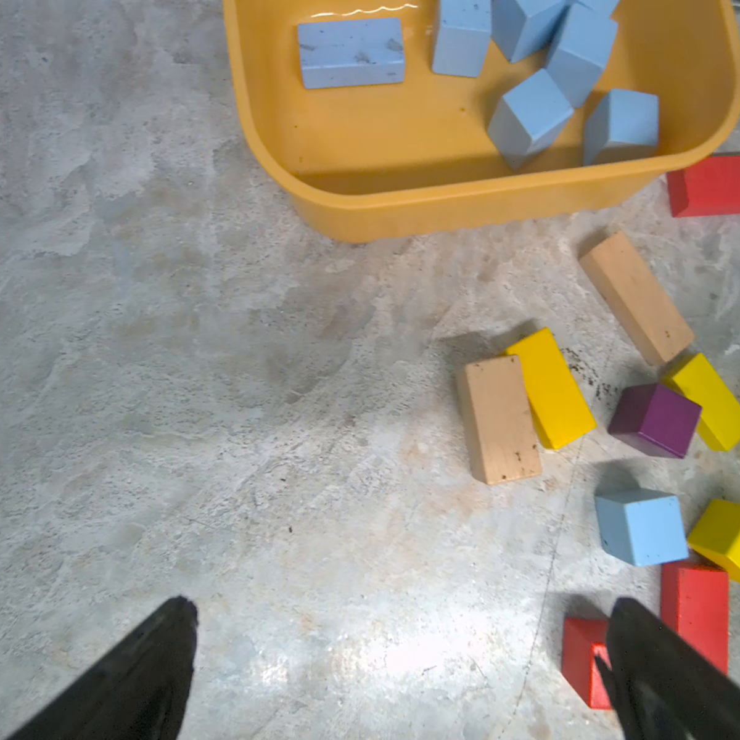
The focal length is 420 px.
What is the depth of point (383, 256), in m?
0.25
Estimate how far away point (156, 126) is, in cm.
24.5
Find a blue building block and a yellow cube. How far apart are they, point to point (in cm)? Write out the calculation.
Blue building block: pixel (352, 52), depth ≈ 24.1 cm
Yellow cube: pixel (738, 538), depth ≈ 21.7 cm
Offset across the image ≈ 32.7 cm
Depth offset = 24.1 - 21.7 = 2.4 cm
Distance = √(offset across the image² + depth offset²) = √(32.7² + 2.4²) = 32.8 cm
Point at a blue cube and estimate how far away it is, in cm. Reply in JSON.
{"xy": [639, 517], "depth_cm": 21.3}
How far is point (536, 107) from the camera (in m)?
0.23
